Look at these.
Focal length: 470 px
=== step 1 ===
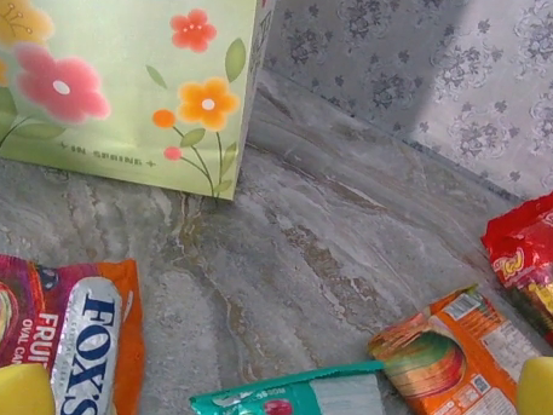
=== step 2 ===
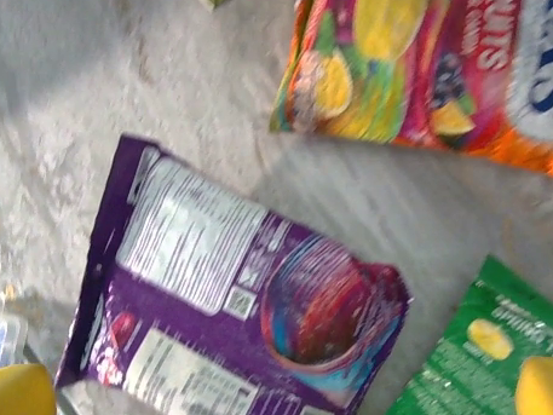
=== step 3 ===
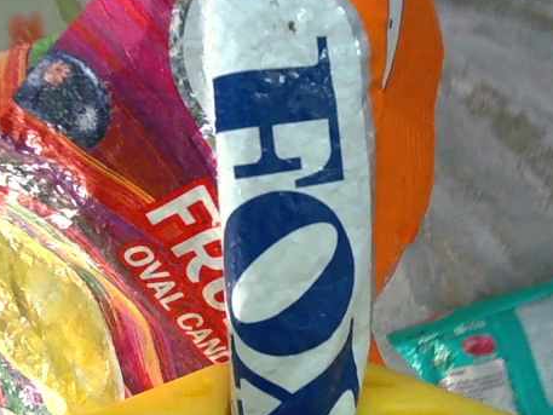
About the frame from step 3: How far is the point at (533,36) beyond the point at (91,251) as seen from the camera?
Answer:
About 25.5 centimetres.
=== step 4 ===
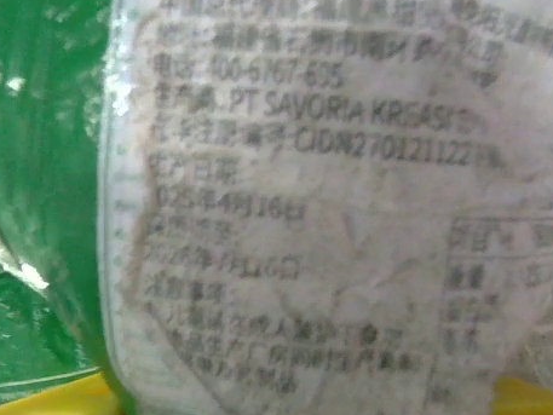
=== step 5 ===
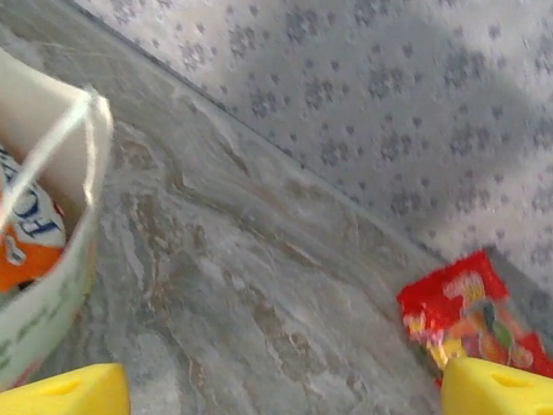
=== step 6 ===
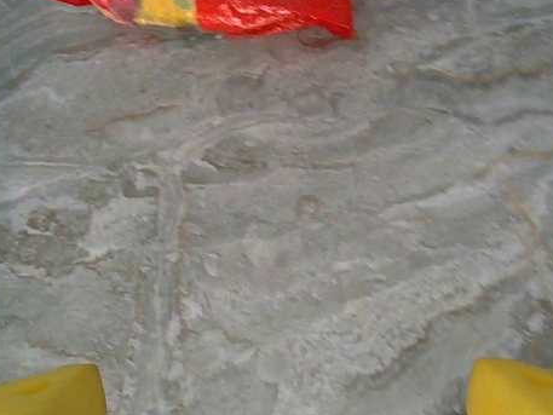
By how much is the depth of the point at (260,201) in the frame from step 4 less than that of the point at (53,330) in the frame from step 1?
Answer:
22.6 centimetres.
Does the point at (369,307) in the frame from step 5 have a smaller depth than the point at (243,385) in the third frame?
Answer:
No.
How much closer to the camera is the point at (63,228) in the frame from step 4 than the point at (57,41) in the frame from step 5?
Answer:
54.9 centimetres.
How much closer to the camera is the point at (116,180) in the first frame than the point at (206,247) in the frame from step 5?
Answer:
11.0 centimetres.
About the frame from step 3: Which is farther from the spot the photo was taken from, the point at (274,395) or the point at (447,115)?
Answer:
The point at (447,115).
